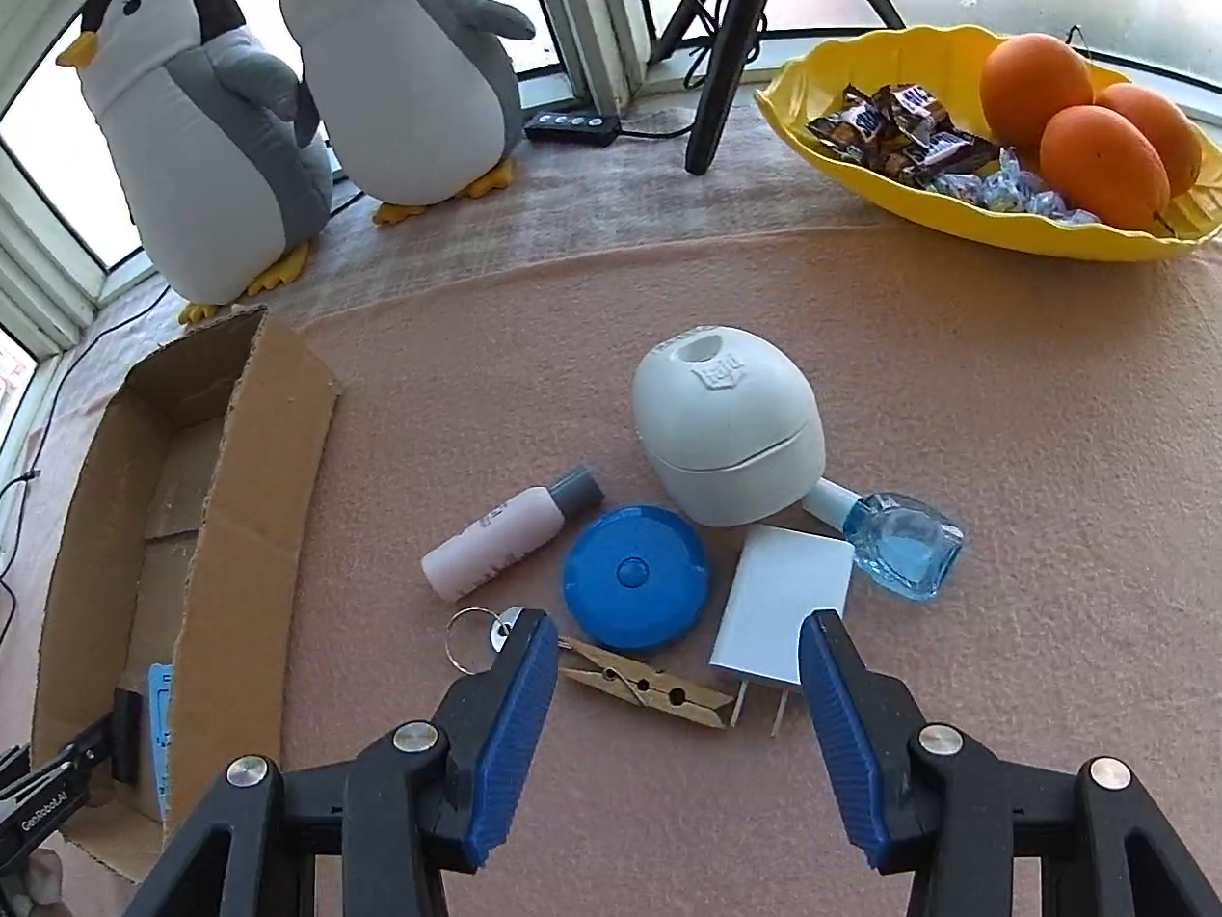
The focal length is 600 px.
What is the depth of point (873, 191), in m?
0.22
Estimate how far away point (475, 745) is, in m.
0.07
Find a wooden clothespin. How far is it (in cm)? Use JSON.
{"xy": [646, 693], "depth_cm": 17.4}
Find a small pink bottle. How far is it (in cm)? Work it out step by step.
Position in the image: (506, 539)
Endpoints: (495, 507), (527, 556)
Span in pixels = √((527 - 495)² + (556 - 507)²) = 59 px
True span ≈ 2.1 cm
Depth = focal length × true span / span in pixels = 600 × 2.1 / 59 = 21.4 cm
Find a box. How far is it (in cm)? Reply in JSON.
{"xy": [183, 534], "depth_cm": 24.7}
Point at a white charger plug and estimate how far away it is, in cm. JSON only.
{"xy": [781, 606], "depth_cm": 16.7}
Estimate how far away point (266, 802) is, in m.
0.06
